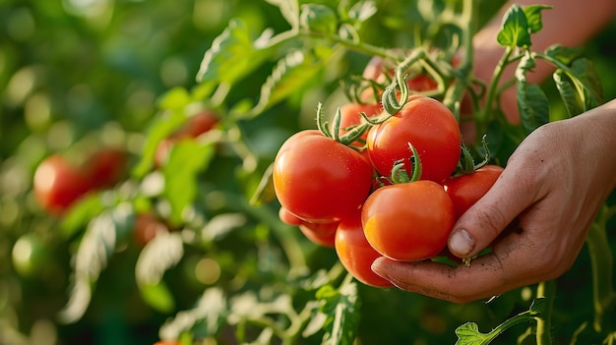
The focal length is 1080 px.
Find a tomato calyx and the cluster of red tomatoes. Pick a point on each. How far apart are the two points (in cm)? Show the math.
Tomato calyx: pixel (337, 128), depth ~ 71.5 cm
Cluster of red tomatoes: pixel (379, 186), depth ~ 74.5 cm
Difference across the image ~ 4.9 cm
Depth difference = 74.5 - 71.5 = 3.0 cm
Distance = sqrt(difference across the image**2 + depth difference**2) = sqrt(4.9**2 + 3.0**2) = 5.7 cm
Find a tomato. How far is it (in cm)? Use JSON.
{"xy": [320, 178], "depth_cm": 70.3}
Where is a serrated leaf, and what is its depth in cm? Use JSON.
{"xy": [94, 257], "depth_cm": 104.2}
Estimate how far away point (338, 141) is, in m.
0.721
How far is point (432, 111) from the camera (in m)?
0.698
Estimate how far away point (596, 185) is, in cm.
70.6
